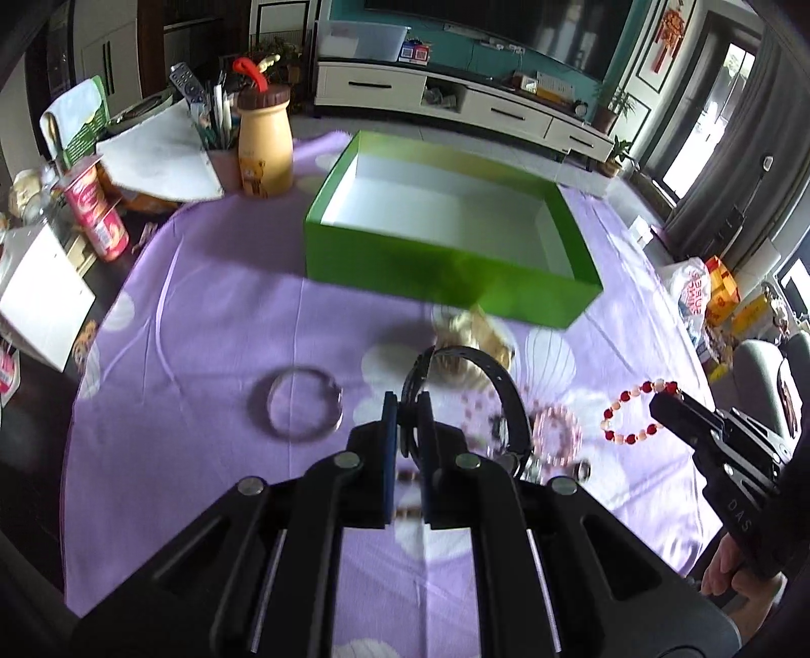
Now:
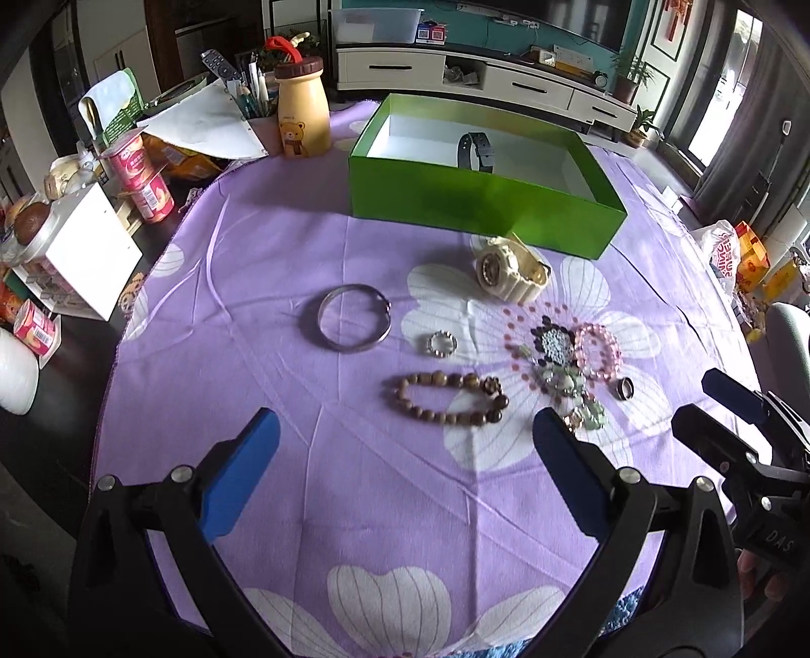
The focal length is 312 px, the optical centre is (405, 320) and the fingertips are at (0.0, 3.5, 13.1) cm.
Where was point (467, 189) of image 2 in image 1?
[430, 259]
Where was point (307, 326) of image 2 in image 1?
[256, 411]
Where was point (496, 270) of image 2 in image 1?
[455, 360]
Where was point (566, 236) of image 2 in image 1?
[535, 307]
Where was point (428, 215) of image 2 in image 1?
[389, 282]
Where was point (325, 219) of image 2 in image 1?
[279, 282]
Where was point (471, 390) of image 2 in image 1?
[423, 483]
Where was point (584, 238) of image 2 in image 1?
[554, 308]
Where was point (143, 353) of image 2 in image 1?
[97, 415]
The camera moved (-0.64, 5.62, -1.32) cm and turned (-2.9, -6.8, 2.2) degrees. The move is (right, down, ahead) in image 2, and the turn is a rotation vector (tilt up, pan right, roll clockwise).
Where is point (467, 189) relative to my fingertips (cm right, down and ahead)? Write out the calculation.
Match in image 1: (430, 259)
Lens distortion: too large to triangulate
Depth ≈ 25.8 cm
Right of the camera ≈ 5.5 cm
Down from the camera ≈ -11.8 cm
Offset = (right, down, depth) − fingertips = (5.5, -11.8, 25.8) − (0.0, 3.5, 13.1) = (5.5, -15.3, 12.7) cm
Between the fingers? no
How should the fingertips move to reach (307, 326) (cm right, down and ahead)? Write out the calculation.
Match in image 1: (256, 411)
Lens distortion: too large to triangulate
Depth ≈ 23.7 cm
Right of the camera ≈ -7.7 cm
Down from the camera ≈ 0.4 cm
Offset = (right, down, depth) − fingertips = (-7.7, 0.4, 23.7) − (0.0, 3.5, 13.1) = (-7.7, -3.1, 10.6) cm
Between the fingers? no
